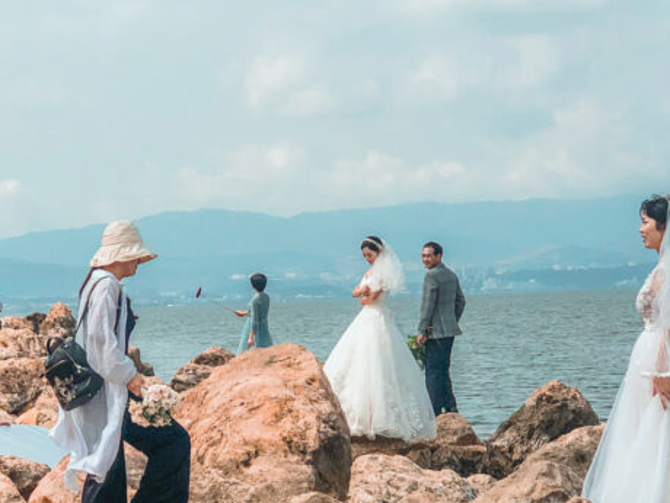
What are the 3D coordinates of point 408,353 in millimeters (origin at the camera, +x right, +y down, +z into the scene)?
(829, 1164, 14357)

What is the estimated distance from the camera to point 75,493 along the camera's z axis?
922 cm

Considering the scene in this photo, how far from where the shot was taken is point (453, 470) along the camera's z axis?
13549mm

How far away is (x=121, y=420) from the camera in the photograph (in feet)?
25.6

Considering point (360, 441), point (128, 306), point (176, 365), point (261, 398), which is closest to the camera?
point (128, 306)

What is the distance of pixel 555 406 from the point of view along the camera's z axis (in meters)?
14.9

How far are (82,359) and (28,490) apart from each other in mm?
3015

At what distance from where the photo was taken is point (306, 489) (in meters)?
9.39

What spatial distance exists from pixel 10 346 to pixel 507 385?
14.2 meters

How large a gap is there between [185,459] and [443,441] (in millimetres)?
6597

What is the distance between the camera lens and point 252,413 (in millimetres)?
10592

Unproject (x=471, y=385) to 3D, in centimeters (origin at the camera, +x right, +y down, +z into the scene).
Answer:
(378, 375, 3536)

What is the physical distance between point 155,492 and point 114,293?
1369 millimetres

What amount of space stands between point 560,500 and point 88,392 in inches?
136

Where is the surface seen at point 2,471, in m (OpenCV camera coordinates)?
(-2.72, 1.80, 10.06)

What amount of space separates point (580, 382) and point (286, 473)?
26581 millimetres

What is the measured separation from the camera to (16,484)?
10.3 metres

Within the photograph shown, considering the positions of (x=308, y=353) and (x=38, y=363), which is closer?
(x=308, y=353)

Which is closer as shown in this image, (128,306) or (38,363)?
(128,306)

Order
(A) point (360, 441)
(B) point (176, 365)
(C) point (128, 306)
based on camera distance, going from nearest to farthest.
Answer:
(C) point (128, 306), (A) point (360, 441), (B) point (176, 365)

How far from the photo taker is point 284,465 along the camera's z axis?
981 centimetres

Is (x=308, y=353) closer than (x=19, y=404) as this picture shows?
Yes

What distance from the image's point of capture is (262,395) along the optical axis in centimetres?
1076
